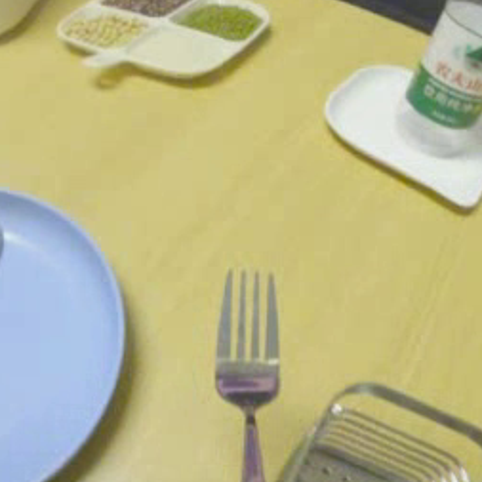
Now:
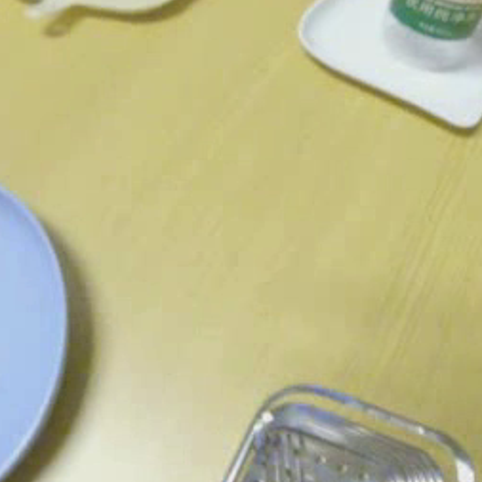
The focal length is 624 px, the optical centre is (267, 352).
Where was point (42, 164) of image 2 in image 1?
[91, 203]
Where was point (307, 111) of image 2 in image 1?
[330, 182]
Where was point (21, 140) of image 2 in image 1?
[72, 178]
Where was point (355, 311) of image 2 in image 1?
[369, 355]
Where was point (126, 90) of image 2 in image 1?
[171, 146]
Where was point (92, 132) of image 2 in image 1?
[139, 180]
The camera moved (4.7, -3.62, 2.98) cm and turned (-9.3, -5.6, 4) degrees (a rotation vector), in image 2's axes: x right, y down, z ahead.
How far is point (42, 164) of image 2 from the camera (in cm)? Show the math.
Same point in image 1: (91, 203)
Lens distortion: too large to triangulate
Depth: about 33.6 cm
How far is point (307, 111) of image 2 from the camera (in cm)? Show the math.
Same point in image 1: (330, 182)
Lens distortion: too large to triangulate
Depth: about 35.4 cm
